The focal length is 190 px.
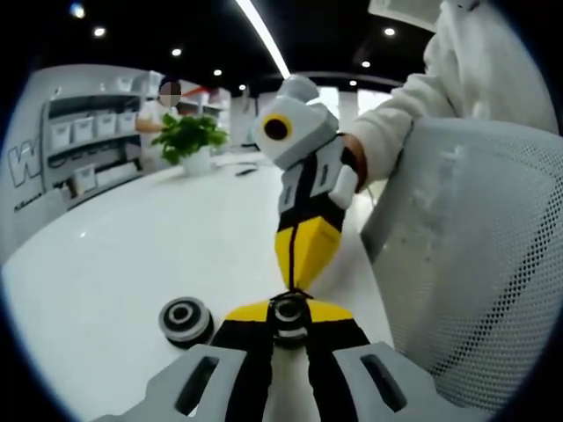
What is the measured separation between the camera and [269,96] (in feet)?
14.466

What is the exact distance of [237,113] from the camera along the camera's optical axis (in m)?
4.424

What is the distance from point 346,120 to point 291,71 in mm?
1918

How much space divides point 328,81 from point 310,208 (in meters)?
5.435

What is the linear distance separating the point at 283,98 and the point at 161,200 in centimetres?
45.1

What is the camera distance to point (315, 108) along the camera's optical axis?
152mm

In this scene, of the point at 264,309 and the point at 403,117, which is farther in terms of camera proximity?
the point at 403,117

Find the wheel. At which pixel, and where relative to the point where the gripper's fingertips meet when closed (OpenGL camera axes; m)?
[289, 311], offset (-0.001, -0.008, -0.004)

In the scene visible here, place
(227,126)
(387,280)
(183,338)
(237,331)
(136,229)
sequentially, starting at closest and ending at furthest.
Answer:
(237,331)
(183,338)
(387,280)
(136,229)
(227,126)

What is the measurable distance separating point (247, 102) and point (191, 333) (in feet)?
7.746

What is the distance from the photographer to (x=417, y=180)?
0.185m

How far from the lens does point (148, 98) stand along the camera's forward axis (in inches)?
63.56

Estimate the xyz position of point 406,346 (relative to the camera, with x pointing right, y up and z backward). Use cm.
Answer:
(9.4, -10.1, -9.6)

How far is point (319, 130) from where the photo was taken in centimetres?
15.3

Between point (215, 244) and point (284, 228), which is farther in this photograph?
point (215, 244)

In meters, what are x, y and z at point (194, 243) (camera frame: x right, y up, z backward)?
(-0.126, -0.037, -0.237)

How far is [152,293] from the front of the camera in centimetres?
14.4

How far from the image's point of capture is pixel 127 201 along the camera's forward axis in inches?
18.05
